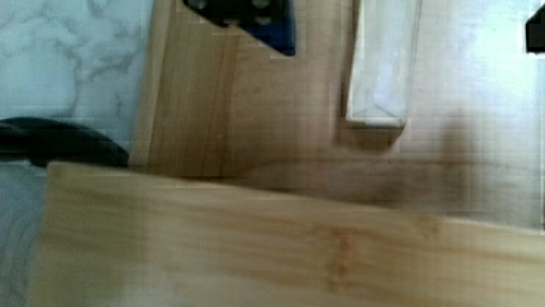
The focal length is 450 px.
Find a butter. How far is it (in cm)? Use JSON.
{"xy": [381, 62], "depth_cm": 22.9}
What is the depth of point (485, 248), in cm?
15.0
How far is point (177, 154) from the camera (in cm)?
21.1
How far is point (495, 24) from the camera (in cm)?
25.3
